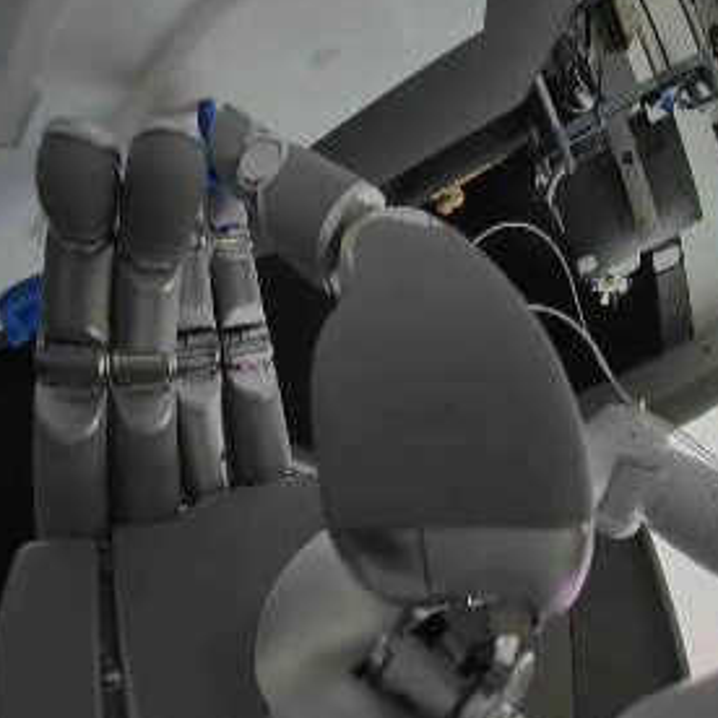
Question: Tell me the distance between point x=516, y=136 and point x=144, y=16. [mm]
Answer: 1402mm.

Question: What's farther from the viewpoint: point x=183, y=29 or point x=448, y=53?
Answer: Point x=448, y=53.

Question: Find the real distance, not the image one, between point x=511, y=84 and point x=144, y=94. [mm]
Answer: 408mm.

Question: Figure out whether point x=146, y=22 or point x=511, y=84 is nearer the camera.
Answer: Point x=146, y=22.

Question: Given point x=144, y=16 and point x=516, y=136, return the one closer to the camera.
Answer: Point x=144, y=16.

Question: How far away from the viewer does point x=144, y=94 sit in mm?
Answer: 86mm.

